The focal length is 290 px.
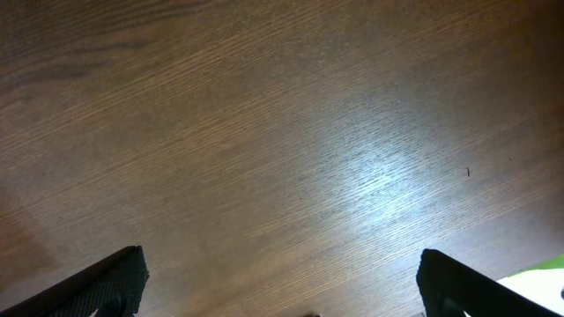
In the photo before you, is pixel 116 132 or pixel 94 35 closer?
pixel 94 35

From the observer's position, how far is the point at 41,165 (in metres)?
0.234

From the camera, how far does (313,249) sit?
28.9 cm

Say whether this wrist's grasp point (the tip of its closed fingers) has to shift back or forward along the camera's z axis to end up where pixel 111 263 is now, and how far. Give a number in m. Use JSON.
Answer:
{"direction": "back", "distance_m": 0.017}

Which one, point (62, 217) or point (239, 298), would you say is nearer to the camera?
point (62, 217)

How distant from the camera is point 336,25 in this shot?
0.222 meters

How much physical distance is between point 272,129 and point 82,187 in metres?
0.170

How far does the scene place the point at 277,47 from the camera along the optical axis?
22.2 centimetres

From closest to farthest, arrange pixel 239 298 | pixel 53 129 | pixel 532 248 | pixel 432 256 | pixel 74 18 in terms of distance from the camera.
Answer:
pixel 432 256 < pixel 74 18 < pixel 53 129 < pixel 239 298 < pixel 532 248

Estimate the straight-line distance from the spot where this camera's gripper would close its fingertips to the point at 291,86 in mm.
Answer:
167

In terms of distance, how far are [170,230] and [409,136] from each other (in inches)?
9.29

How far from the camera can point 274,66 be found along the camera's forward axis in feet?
0.744

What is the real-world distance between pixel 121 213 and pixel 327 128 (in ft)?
0.651

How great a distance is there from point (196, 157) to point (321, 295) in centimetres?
20.1

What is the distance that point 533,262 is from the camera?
0.327 meters

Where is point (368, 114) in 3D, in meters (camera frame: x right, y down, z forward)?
(0.078, -0.037, 0.248)

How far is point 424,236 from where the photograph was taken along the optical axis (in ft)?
0.977

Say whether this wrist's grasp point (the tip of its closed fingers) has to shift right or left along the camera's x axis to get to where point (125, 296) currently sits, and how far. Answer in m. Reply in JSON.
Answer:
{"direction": "left", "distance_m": 0.045}

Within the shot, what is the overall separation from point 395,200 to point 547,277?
0.236 m

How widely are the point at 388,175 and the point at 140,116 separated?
0.224 metres

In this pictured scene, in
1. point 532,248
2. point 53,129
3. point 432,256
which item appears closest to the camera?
point 432,256

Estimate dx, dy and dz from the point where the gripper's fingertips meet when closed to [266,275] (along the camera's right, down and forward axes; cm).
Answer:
(-1.3, 8.6, 19.8)

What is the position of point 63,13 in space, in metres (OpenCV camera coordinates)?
(-0.153, -0.102, 0.200)

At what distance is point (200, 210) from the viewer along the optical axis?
10.30 inches

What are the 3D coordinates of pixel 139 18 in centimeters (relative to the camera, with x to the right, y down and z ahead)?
(-10.2, -10.1, 20.6)

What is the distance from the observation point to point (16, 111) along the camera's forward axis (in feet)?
0.716

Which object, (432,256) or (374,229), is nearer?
(432,256)
